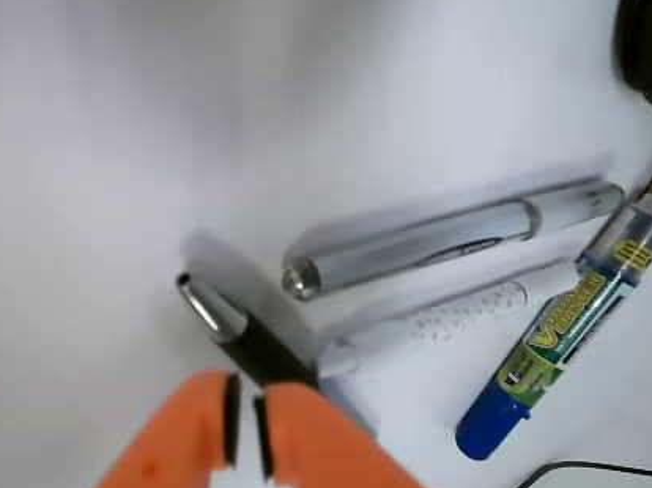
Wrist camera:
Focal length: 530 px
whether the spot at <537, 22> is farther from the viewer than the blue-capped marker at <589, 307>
no
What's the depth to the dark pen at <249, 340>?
0.097 m
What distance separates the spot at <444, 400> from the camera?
0.212 m
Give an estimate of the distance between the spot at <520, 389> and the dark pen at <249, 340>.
0.165 m
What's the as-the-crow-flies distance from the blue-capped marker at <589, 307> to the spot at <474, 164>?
0.114 m
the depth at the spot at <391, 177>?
0.112 m
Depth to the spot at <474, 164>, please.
0.130 m
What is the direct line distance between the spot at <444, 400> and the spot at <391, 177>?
0.130 m
